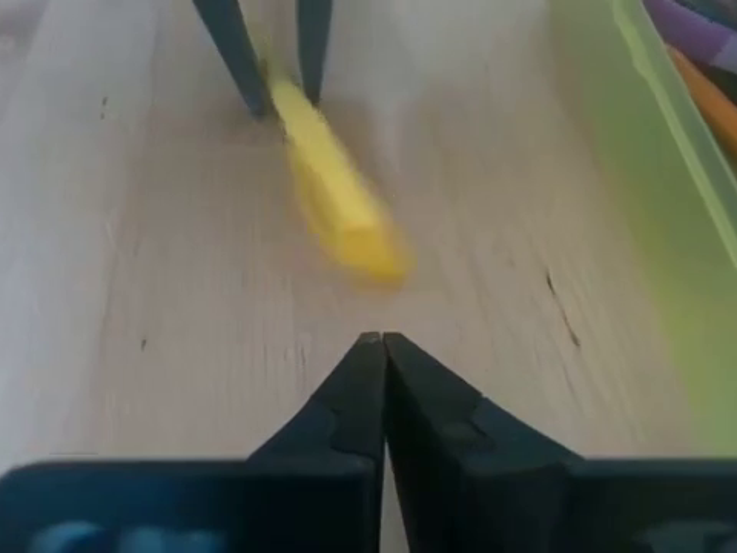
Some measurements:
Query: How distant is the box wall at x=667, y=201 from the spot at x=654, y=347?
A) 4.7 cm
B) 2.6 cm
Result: A
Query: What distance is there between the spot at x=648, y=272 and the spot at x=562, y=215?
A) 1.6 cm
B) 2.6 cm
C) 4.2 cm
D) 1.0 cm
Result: B
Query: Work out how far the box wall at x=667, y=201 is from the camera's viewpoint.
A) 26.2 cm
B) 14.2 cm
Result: B
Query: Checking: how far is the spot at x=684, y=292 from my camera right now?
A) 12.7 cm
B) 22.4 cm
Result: A
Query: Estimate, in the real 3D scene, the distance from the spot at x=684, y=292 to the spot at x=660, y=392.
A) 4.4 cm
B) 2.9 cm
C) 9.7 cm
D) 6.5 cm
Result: B
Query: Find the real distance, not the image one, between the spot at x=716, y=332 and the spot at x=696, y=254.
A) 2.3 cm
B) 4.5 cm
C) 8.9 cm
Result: A
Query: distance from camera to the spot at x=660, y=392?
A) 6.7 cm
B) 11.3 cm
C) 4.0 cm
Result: B
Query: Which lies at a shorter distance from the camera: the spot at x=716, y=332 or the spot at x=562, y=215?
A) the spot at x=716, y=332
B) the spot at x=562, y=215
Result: A
